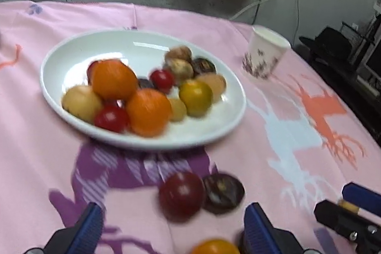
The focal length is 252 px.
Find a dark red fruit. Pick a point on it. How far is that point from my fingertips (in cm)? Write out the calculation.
Where the fingertips would meet: pixel (172, 205), depth: about 13.1 cm
Dark red fruit: pixel (182, 195), depth: about 18.4 cm
Forward = object depth - fingertip depth = 18.4 - 13.1 = 5.3 cm
Right of the fingertips: about 0.7 cm
Down from the fingertips: about 0.7 cm
Straight-line distance = sqrt(forward^2 + right^2 + down^2) = sqrt(5.3^2 + 0.7^2 + 0.7^2) = 5.4 cm
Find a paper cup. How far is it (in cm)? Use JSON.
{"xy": [265, 53], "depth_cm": 36.9}
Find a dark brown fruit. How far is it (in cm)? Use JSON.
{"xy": [223, 194], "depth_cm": 21.0}
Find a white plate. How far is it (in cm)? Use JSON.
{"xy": [131, 44], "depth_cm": 37.1}
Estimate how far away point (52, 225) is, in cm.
16.9
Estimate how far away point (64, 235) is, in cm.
8.7
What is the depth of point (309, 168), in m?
0.28
